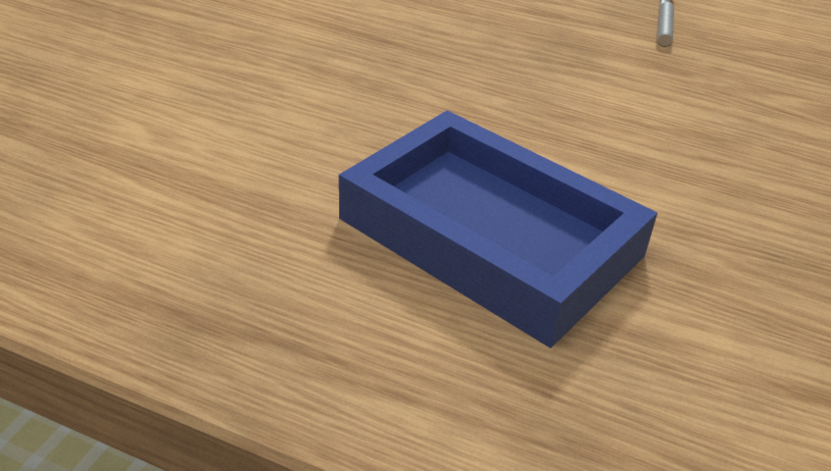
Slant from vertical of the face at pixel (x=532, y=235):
90°
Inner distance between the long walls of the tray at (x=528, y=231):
3.8 centimeters
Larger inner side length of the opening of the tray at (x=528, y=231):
6.7 centimeters
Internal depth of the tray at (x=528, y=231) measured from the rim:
1.0 centimeters
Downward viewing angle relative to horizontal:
40°
